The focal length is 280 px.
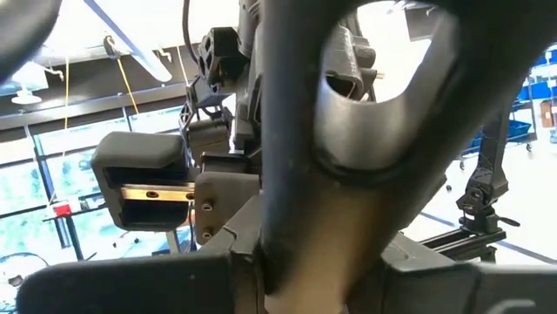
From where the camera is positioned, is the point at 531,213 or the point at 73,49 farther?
the point at 73,49

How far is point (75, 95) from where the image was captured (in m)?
3.985

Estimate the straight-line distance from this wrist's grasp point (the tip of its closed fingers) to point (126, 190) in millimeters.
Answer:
93

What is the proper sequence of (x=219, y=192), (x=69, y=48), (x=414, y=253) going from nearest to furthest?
1. (x=414, y=253)
2. (x=219, y=192)
3. (x=69, y=48)

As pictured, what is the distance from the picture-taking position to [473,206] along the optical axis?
66.8cm

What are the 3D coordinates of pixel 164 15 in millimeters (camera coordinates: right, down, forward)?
(-1403, -1740, 3371)

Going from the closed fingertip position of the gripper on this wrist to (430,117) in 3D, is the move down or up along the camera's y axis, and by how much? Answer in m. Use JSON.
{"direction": "up", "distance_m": 0.026}

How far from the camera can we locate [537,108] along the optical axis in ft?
13.594

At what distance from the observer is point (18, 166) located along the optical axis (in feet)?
12.773

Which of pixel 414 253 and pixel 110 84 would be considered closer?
pixel 414 253

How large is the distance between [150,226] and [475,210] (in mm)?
746

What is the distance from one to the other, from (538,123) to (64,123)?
6.915 meters

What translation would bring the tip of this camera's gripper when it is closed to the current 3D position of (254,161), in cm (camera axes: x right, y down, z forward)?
(-2.4, -1.8, 4.5)

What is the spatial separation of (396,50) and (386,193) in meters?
4.696

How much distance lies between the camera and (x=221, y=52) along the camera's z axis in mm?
222

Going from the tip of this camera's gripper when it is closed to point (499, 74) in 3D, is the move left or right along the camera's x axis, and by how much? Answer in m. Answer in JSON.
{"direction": "right", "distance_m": 0.023}

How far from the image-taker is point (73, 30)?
352.5 cm

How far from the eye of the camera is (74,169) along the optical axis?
4017mm

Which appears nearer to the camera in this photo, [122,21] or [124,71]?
[122,21]

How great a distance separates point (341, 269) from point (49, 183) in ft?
16.761

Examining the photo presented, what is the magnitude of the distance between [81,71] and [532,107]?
21.736ft

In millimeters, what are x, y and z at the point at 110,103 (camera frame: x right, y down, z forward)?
(-2451, -814, 4046)

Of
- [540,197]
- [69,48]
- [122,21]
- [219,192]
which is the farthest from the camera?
[69,48]

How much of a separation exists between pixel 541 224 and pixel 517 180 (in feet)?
4.168

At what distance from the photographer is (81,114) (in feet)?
13.164

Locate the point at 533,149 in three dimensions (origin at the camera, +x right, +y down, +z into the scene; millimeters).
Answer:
(3940, -157, 4327)

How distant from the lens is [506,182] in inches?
25.98
